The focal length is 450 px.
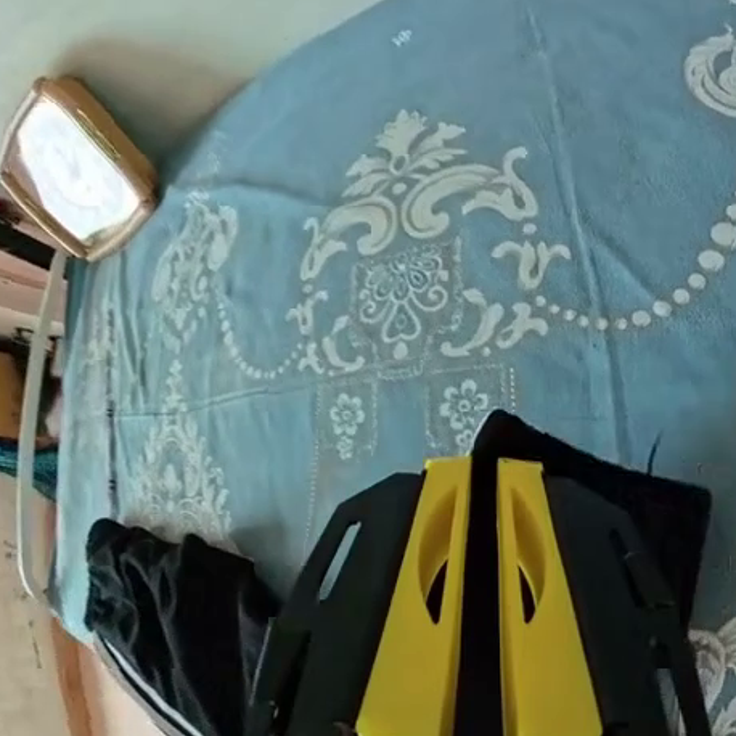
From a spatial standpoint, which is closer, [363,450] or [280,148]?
[363,450]

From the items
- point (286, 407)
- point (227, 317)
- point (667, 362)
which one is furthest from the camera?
point (227, 317)

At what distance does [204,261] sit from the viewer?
1.780 feet

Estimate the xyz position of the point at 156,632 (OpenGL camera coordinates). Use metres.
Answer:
(-0.257, -0.275, -0.432)

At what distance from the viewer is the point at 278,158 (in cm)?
48.9

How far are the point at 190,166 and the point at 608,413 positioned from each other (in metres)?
0.692

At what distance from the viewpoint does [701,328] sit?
7.64 inches

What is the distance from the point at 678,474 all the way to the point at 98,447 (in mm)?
768

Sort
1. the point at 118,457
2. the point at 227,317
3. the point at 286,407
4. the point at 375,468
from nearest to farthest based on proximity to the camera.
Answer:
the point at 375,468
the point at 286,407
the point at 227,317
the point at 118,457

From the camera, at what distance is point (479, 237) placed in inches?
11.82

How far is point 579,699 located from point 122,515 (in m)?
0.667

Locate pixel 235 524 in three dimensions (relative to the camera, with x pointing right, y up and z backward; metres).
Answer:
(-0.127, -0.137, -0.397)

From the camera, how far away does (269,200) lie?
1.567 ft

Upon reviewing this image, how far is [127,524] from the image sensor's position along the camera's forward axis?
0.564 metres

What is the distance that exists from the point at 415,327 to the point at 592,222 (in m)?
0.135

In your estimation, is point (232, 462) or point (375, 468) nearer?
point (375, 468)

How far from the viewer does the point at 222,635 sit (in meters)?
0.360

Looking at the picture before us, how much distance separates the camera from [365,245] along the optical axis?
0.368m

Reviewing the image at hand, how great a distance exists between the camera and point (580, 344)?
9.28 inches

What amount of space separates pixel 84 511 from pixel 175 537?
1.143ft

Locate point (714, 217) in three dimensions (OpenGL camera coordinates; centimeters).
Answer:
(18.6, 9.8, -20.3)

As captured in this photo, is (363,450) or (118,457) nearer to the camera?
(363,450)

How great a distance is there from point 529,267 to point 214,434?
0.335 m
